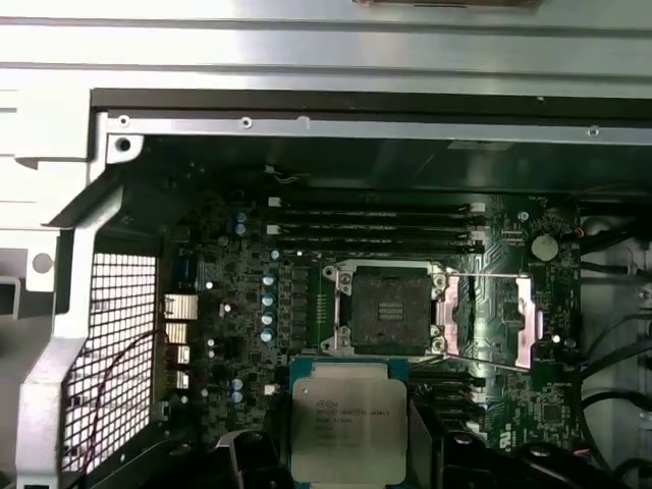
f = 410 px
- 3D dist the cpu at column 346, row 429 to the open socket at column 387, row 311: 16cm
- straight-line distance the spot at column 343, row 105 to the spot at column 96, row 437: 20cm
- depth of the open socket at column 387, row 311: 30cm
- the spot at column 343, row 105-the spot at column 96, row 437 closer to camera: The spot at column 343, row 105
- the cpu at column 346, row 429 distance from viewpoint: 15cm
